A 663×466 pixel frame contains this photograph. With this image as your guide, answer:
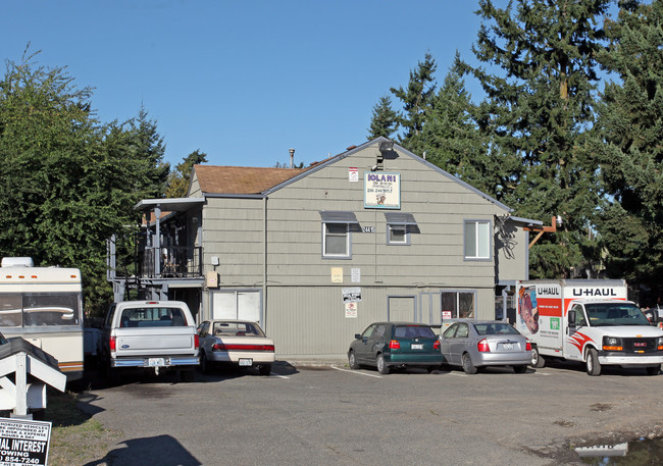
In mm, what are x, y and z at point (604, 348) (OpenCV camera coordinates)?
(6838, 2889, 20297)

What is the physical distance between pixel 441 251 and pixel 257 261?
671cm

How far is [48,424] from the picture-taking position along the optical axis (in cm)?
659

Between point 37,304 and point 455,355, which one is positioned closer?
point 37,304

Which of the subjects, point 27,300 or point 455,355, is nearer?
point 27,300

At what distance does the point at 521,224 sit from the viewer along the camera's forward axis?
100ft

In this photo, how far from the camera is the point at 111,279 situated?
32.3 meters

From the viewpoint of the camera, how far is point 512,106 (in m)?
42.5

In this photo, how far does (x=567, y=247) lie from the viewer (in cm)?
4069

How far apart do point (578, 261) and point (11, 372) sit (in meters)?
35.9

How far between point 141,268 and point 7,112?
9.70m

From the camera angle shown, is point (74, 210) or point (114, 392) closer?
point (114, 392)

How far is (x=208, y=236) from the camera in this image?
86.5 ft

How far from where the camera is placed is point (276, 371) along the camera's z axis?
875 inches

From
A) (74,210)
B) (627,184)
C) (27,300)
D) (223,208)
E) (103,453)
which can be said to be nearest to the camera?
(103,453)

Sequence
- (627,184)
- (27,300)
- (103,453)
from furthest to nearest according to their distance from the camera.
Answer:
1. (627,184)
2. (27,300)
3. (103,453)

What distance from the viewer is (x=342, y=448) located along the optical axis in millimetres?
10289

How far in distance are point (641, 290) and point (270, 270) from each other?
84.5 feet

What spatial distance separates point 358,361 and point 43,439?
1699cm

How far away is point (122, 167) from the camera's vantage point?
22.2 meters

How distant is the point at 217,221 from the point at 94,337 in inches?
256

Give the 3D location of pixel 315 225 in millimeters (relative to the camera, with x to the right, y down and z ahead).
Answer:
(-542, -245, 27781)

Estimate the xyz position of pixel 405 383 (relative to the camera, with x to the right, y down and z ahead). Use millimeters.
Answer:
(1678, 3425, 18375)
